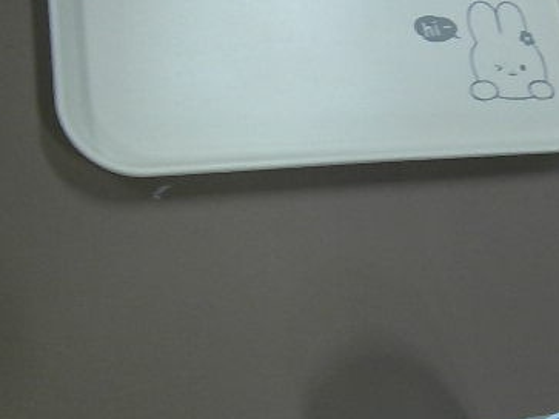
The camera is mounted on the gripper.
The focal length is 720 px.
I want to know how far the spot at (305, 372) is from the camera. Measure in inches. Approximately 12.8 in.
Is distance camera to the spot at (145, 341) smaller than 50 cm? Yes
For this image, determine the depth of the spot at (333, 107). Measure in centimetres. The spot at (333, 107) sits about 36.2 cm away.
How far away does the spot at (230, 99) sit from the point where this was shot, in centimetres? Close to 34.4 cm.
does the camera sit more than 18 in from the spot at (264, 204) No
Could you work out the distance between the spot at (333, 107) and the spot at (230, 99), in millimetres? approx 54 mm
